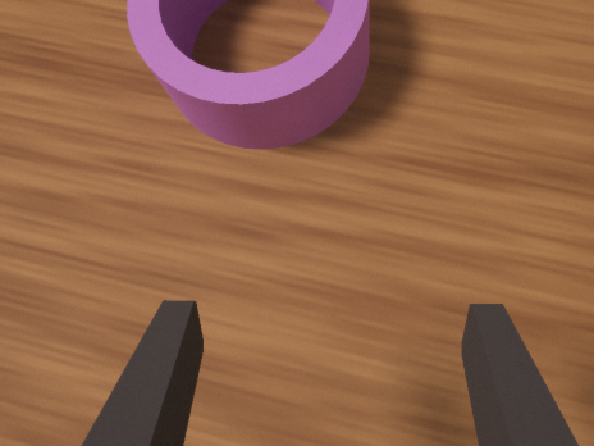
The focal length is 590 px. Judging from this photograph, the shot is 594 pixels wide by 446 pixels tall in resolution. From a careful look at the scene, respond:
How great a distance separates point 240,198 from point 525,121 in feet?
0.46

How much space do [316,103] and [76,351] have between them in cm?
15.4

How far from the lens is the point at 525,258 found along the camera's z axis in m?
0.25

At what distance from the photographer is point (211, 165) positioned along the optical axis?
283mm

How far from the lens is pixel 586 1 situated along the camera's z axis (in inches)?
11.08

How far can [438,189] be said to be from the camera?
0.27 metres

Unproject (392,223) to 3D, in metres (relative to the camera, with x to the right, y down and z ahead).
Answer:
(0.043, 0.000, 0.265)

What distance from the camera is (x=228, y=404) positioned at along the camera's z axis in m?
0.25

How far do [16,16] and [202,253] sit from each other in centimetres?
16.9

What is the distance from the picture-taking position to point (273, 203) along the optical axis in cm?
27.5

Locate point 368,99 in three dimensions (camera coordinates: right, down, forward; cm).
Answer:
(3.4, -6.0, 28.2)

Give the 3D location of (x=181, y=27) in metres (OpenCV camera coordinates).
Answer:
(-0.055, -0.093, 0.283)

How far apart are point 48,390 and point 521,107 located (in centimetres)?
25.1

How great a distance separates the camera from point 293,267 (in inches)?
10.46

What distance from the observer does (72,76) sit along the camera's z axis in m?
0.31

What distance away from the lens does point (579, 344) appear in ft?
0.79
